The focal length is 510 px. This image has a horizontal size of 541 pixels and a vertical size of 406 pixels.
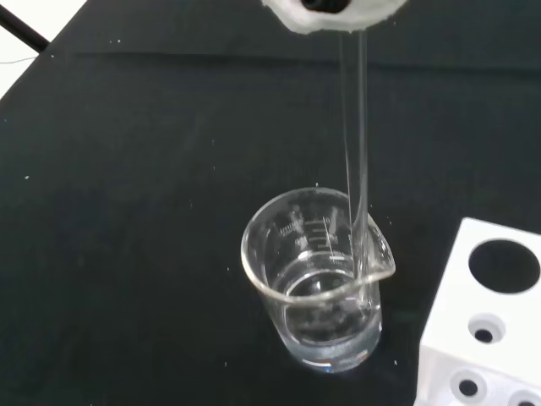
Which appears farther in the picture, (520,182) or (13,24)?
(13,24)

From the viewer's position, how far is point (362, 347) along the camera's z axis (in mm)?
294

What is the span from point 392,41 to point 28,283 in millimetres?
377

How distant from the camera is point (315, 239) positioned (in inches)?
11.93

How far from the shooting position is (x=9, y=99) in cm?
55.7

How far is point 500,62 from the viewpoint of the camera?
1.445ft

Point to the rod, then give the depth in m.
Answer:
[357,169], 0.399 m

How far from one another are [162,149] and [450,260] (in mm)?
292

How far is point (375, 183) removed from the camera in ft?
1.280

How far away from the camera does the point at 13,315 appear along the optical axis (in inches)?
15.14

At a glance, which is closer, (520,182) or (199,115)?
(520,182)

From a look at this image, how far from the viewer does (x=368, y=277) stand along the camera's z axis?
0.781 ft

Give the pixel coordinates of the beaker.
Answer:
(321, 287)

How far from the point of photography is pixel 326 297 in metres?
0.233

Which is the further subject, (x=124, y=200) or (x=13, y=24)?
(x=13, y=24)

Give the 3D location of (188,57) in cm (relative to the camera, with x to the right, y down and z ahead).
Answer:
(-8.8, -15.1, 53.7)

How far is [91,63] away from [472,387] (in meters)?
0.494

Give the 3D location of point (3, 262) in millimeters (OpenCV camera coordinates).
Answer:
(-216, 47, 418)

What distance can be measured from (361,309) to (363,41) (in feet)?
1.019
